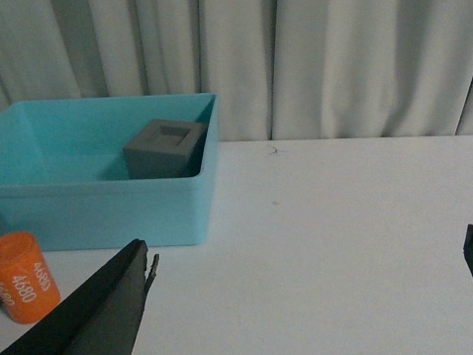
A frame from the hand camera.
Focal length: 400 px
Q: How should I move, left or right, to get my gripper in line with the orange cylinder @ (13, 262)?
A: left
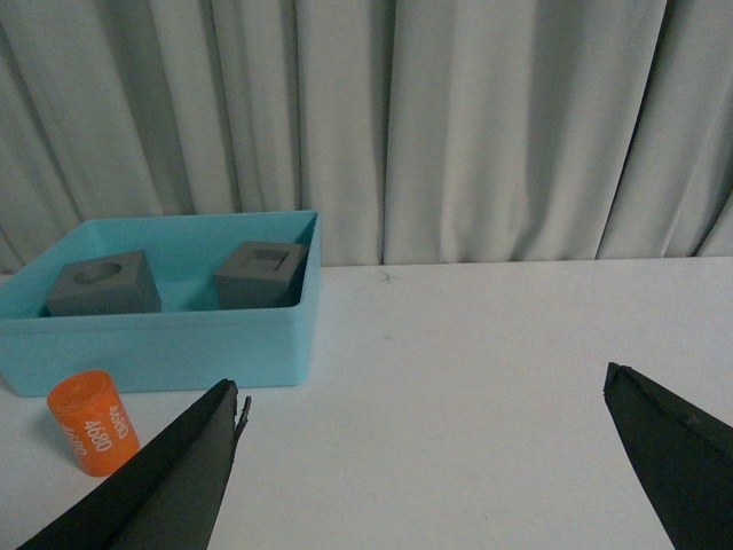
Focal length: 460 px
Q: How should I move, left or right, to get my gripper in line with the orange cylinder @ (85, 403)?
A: left
